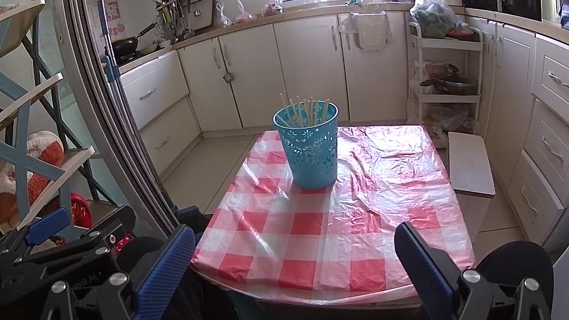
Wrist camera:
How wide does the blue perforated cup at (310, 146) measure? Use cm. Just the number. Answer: 11.1
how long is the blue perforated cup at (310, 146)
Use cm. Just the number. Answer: 19.8
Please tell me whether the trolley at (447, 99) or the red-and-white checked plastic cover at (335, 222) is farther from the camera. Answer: trolley
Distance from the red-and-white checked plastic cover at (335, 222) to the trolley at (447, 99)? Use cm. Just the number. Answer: 98.6
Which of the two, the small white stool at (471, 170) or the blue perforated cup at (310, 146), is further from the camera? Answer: small white stool
